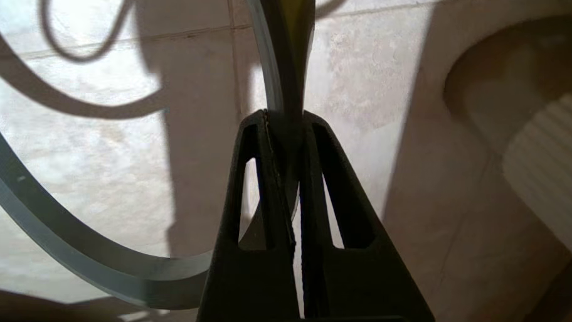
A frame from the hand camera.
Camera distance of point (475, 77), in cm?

38.8 cm

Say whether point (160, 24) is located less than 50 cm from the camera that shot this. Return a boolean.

true

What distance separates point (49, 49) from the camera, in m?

0.294 m

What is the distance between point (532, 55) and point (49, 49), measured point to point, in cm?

39.9 cm

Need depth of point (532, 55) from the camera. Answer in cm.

35.5 cm

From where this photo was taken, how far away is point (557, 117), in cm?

31.8 cm

